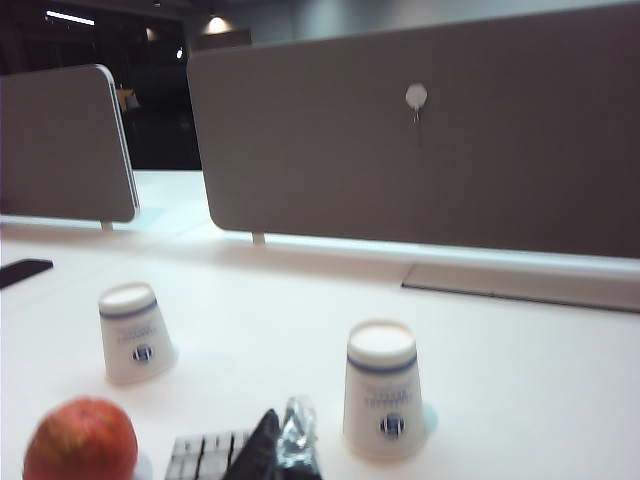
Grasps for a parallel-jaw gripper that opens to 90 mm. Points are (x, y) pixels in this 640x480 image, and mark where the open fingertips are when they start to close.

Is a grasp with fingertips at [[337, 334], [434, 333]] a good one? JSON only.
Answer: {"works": false, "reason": "misses"}

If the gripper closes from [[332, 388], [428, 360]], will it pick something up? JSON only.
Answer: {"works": true}

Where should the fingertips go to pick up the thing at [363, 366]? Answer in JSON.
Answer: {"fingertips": [[333, 373], [430, 373]]}

